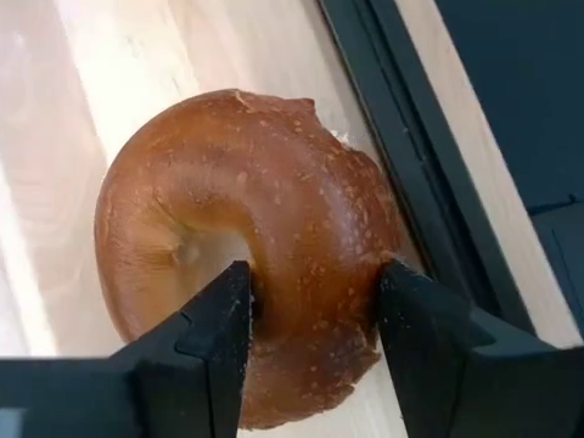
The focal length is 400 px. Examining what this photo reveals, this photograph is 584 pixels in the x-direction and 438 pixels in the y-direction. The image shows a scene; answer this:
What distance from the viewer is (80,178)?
0.160 meters

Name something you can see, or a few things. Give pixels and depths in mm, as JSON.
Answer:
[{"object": "brown bagel", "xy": [241, 219], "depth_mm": 104}]

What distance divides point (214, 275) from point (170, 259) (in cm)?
1.4

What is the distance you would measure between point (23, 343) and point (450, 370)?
6.72 inches

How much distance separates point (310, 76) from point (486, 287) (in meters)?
0.096

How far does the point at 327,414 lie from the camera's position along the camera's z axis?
5.57 inches

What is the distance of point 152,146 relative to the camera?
113 millimetres

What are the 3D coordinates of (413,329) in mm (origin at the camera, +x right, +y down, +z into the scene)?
(24, 22, 79)

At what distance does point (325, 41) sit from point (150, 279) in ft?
0.353

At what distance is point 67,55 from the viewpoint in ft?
0.539

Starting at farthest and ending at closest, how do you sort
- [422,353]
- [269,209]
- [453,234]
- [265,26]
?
[265,26] → [453,234] → [269,209] → [422,353]

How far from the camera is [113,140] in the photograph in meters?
0.159

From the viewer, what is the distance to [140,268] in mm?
115

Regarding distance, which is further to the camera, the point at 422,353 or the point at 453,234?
the point at 453,234

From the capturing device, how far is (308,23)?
0.496 ft

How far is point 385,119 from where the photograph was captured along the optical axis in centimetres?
13.5

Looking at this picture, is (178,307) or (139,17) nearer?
(178,307)

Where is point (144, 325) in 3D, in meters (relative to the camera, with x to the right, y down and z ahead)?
(-0.045, 0.032, 0.116)
